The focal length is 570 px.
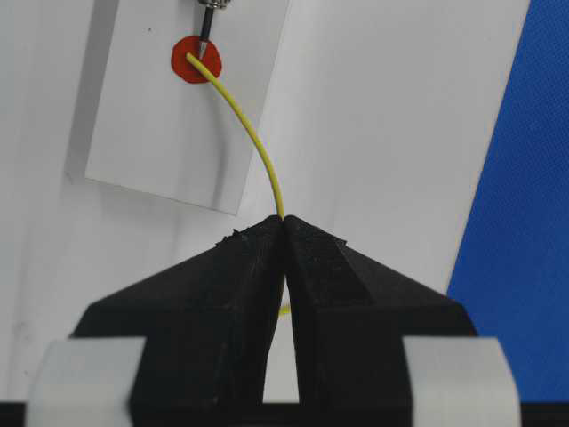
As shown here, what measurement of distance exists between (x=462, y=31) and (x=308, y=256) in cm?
14.1

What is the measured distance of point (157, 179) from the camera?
0.642 ft

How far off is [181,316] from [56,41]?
16.1cm

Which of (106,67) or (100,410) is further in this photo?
(106,67)

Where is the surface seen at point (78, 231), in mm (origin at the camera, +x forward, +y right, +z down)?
(214, -74, 8)

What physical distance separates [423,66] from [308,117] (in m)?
0.05

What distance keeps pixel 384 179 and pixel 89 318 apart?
16.6cm

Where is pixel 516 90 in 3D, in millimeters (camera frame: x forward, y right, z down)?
(222, 95, -47)

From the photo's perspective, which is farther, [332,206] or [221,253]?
[332,206]

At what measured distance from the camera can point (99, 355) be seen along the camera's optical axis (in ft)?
0.22

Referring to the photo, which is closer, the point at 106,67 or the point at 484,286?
the point at 106,67

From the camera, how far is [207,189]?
197 mm

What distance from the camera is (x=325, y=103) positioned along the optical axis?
0.707 ft

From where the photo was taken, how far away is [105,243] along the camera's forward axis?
0.22 meters

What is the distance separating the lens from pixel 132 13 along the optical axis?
186 mm

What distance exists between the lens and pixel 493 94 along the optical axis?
22.1 centimetres

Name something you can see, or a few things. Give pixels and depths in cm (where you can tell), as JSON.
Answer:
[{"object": "soldering iron", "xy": [204, 44], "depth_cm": 18.6}, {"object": "solder", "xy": [255, 140]}]

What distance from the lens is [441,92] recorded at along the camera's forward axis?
218mm
